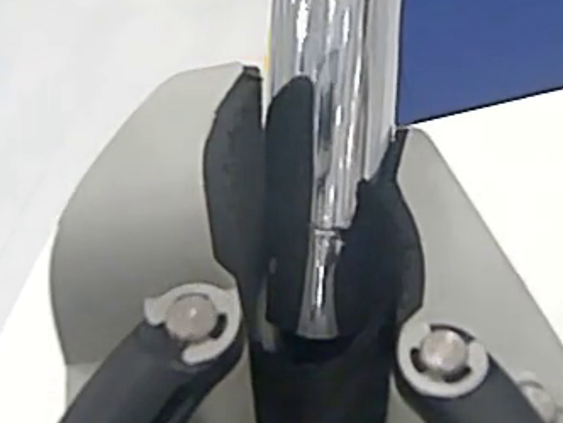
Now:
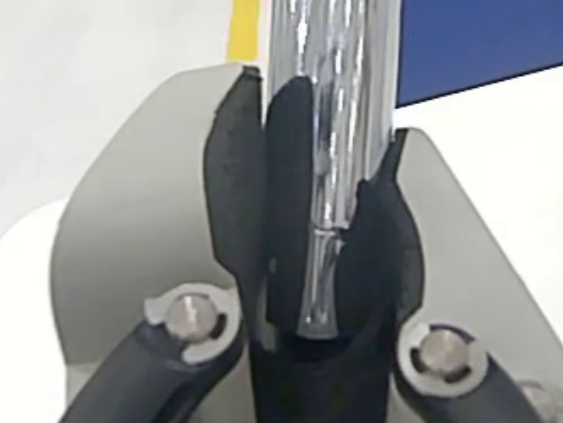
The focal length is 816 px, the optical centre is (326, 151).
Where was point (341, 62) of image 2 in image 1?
moved
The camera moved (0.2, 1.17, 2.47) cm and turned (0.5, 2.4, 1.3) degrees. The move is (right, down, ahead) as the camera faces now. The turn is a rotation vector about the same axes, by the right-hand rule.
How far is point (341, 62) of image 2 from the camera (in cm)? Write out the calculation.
Same point in image 1: it moved, so can't triangulate
Depth by eye ≈ 11.6 cm
